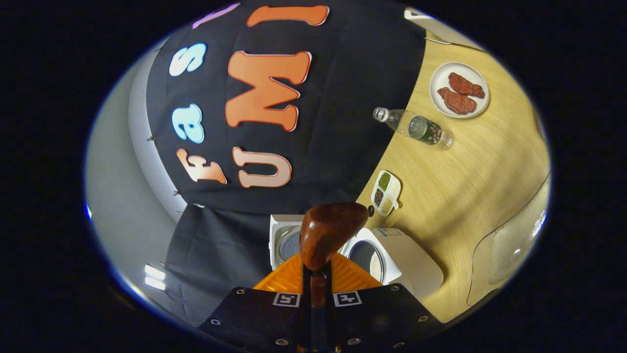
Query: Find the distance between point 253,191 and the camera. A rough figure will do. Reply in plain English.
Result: Maybe 99cm.
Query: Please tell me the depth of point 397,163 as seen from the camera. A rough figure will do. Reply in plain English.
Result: It's roughly 55cm from the lens.
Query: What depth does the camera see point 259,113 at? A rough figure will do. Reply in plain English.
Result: The camera is 57cm from point 259,113.
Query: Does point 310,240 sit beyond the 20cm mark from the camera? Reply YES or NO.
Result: NO
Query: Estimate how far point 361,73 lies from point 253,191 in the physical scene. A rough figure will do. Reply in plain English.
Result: Around 96cm.
